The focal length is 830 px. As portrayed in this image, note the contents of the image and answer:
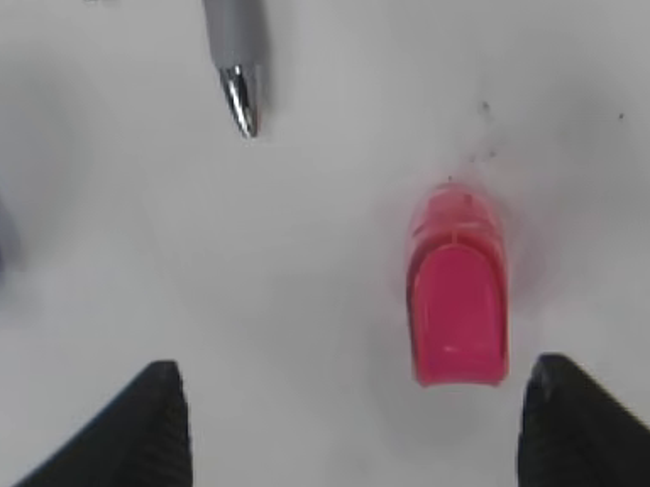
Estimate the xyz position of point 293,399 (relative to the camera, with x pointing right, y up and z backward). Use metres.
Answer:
(-0.008, -0.038, -0.205)

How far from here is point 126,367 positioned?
210mm

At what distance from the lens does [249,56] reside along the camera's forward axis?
0.17 metres

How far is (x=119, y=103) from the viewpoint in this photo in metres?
0.19

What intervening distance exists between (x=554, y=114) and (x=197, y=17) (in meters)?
0.08

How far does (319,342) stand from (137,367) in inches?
1.83

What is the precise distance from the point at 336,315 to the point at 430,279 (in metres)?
0.05

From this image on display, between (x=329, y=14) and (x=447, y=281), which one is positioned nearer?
(x=447, y=281)

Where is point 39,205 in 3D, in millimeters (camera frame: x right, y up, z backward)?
(-68, 9, -202)

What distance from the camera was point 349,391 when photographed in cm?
20.2

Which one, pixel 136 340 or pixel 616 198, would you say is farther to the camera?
pixel 136 340

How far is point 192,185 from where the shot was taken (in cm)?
19.5

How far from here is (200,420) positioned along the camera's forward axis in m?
0.21

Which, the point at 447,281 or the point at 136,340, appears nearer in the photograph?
the point at 447,281

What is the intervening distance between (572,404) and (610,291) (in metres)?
0.09

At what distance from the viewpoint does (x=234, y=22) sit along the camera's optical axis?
173 mm

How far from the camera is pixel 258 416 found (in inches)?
8.20

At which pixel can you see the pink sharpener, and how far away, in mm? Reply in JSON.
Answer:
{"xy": [457, 300], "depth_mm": 154}
